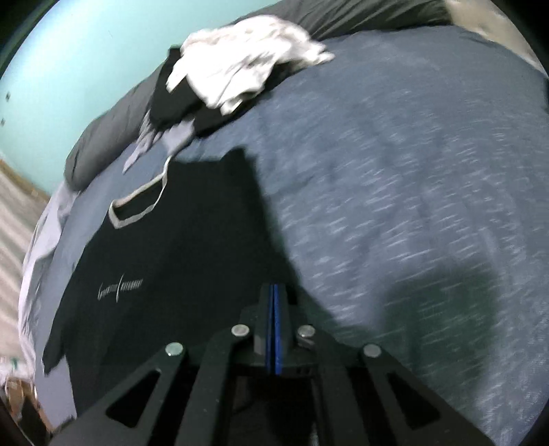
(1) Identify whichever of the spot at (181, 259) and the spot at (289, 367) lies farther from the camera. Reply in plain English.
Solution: The spot at (181, 259) is deeper.
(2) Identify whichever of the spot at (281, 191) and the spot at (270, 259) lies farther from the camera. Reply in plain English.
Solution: The spot at (281, 191) is deeper.
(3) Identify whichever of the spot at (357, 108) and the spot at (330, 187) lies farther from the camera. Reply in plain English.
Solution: The spot at (357, 108) is deeper.
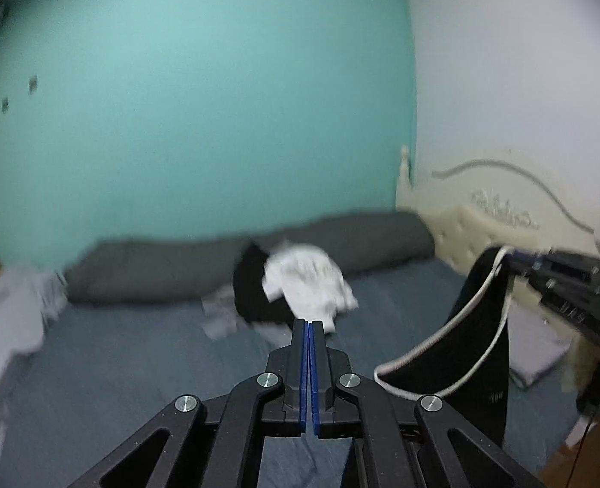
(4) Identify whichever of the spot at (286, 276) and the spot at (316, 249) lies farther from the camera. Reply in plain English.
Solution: The spot at (316, 249) is deeper.
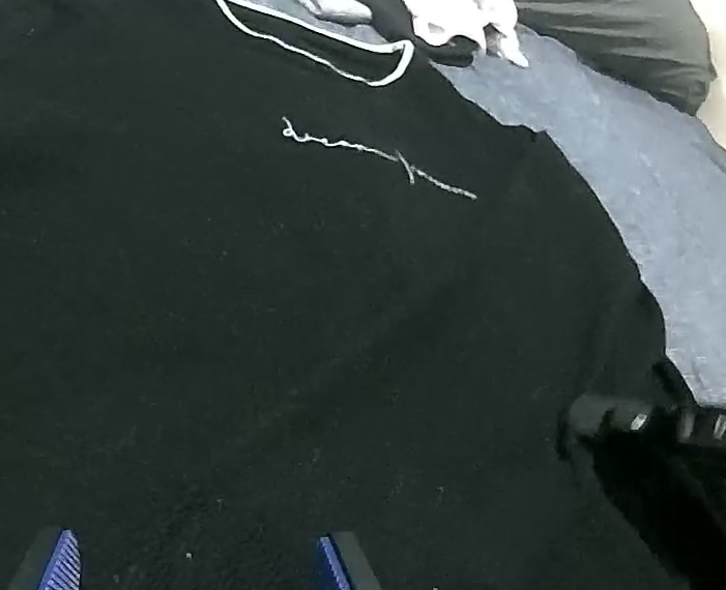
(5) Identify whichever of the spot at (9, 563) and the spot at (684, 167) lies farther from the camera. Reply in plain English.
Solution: The spot at (684, 167) is deeper.
